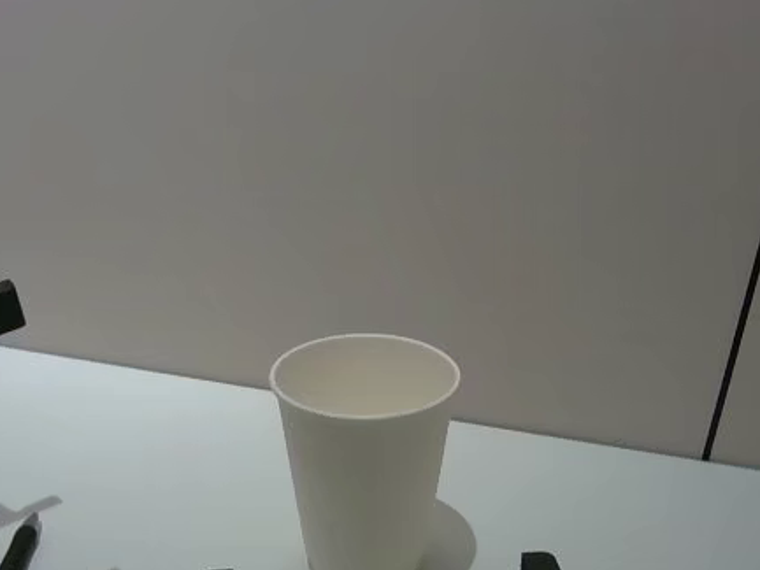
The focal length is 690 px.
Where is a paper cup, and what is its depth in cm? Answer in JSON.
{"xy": [364, 397], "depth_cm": 36.1}
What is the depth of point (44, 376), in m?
0.553
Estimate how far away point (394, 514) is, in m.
0.316
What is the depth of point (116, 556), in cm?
37.6
